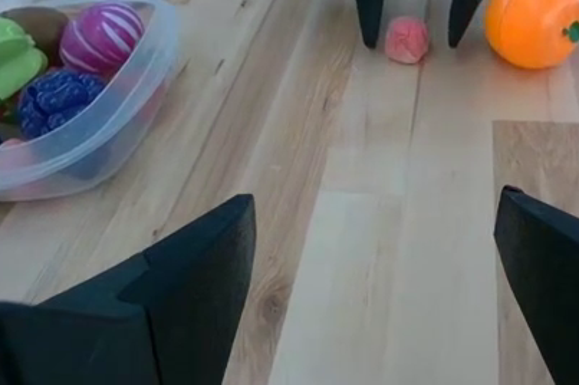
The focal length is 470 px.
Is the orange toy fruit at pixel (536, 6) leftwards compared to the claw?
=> No.
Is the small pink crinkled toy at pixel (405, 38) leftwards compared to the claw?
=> No.
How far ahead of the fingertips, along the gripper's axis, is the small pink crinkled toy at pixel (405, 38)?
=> Something like 20.4 cm.
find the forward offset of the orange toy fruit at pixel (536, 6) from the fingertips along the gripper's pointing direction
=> 17.2 cm from the fingertips.
